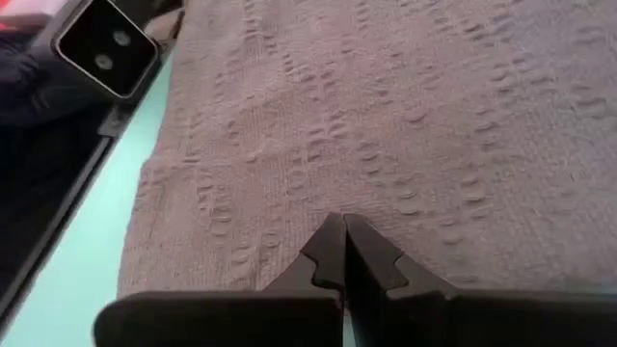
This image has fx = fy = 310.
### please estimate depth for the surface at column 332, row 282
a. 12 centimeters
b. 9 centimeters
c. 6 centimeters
c.

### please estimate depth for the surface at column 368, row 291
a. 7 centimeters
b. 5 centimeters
a.

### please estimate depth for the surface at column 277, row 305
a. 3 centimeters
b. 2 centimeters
a.

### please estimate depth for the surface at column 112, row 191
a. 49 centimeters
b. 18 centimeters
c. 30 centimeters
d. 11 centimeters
b.

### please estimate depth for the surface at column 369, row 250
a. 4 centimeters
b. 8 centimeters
b.

